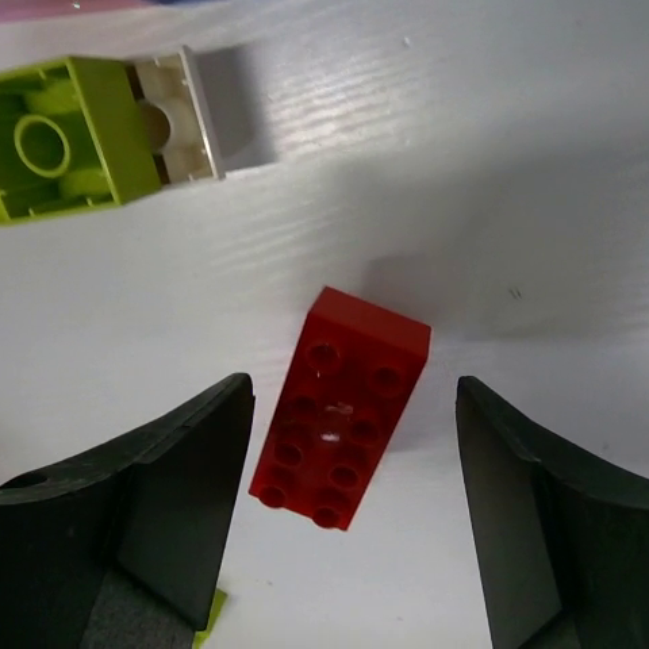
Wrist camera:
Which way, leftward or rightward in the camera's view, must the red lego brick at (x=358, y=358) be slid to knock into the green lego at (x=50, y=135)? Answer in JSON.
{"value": "leftward"}
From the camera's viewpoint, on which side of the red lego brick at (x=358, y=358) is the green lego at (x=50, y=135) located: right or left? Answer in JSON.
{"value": "left"}
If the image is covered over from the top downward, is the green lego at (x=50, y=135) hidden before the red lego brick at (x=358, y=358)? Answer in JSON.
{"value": "yes"}
